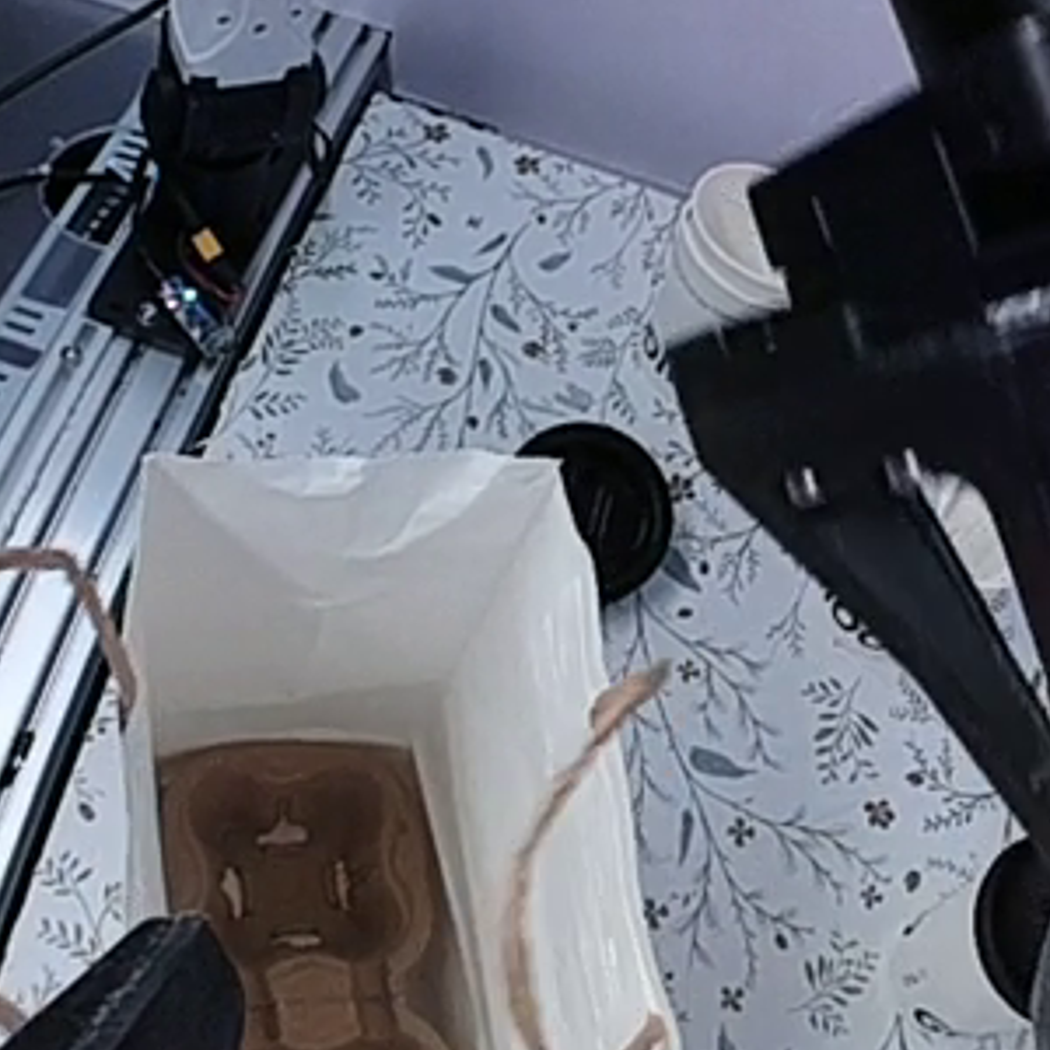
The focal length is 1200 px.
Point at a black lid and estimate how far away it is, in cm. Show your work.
Location: (621, 498)
Edge pixels: (567, 423), (652, 572)
Size in the image = √((652 - 567)² + (572 - 423)²) = 172 px
Actual size ≈ 8.5 cm
Distance = focal length · actual size / size in the image = 1200 · 8.5 / 172 = 59.3 cm
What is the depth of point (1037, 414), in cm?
11.2
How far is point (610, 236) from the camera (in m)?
0.762
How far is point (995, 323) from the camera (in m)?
0.120
